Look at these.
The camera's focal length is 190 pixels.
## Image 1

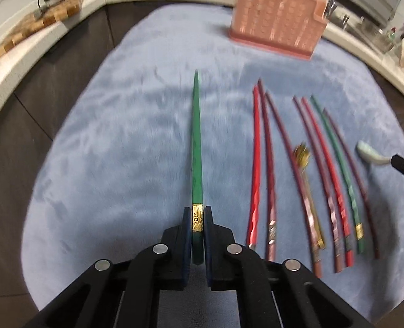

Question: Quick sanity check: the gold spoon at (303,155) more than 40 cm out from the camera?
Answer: No

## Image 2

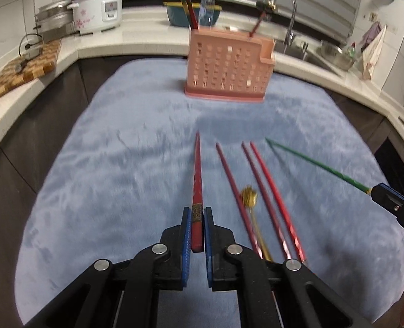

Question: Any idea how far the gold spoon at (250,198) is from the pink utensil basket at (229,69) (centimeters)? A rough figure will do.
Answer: 26 cm

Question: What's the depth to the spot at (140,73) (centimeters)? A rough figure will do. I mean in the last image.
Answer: 45 cm

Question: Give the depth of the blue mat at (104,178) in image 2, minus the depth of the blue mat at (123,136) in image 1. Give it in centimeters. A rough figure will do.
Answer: 4 cm

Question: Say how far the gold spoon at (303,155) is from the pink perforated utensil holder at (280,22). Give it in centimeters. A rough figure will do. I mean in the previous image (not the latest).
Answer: 26 cm

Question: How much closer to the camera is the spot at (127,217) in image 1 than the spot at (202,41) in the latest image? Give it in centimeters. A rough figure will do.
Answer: 14 cm

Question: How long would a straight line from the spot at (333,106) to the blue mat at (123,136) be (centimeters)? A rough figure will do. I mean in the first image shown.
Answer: 32 cm

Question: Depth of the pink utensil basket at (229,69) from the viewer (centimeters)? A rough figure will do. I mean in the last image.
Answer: 34 cm

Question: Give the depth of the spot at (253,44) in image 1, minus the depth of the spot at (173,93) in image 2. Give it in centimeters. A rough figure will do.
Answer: -8 cm

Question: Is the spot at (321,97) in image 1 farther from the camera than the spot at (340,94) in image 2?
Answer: No

